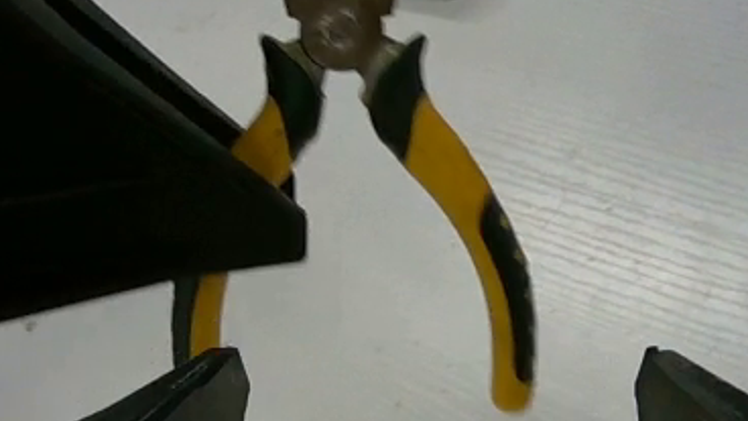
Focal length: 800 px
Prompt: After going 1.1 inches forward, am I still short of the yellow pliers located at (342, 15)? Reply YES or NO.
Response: YES

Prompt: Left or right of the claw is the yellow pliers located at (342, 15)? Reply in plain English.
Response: It's left for the yellow pliers located at (342, 15).

